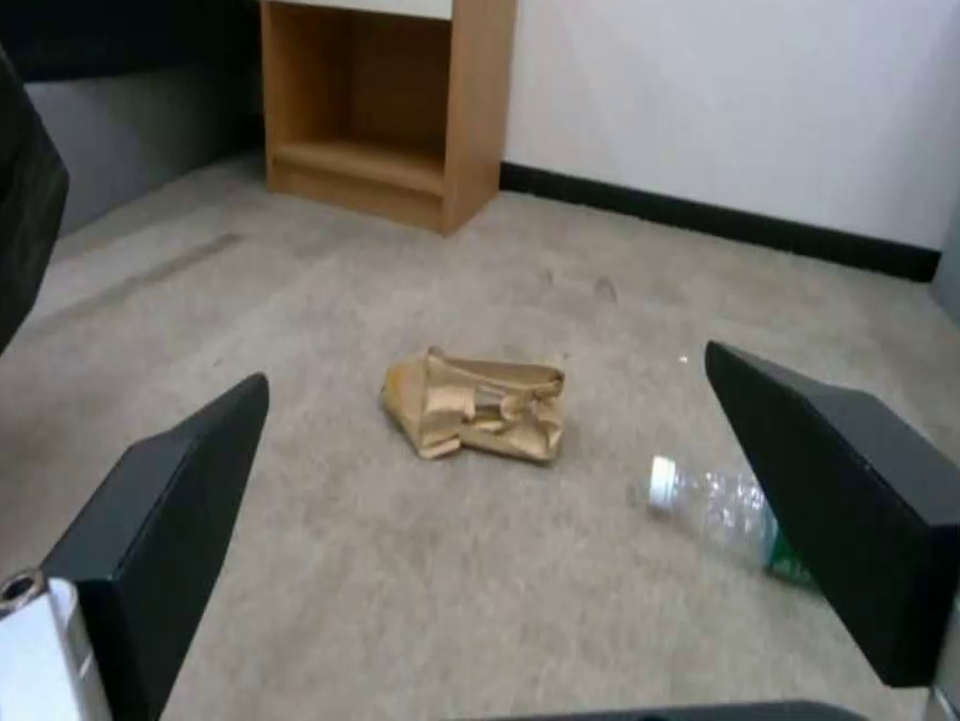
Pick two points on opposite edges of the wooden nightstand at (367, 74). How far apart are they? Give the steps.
Real span ≈ 48.6 cm
Opposite edges: (264, 74), (509, 74)
Span in pixels = 509 - 264 = 245 px
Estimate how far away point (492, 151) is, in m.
1.161
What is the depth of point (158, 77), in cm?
101.8
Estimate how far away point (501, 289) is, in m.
0.841
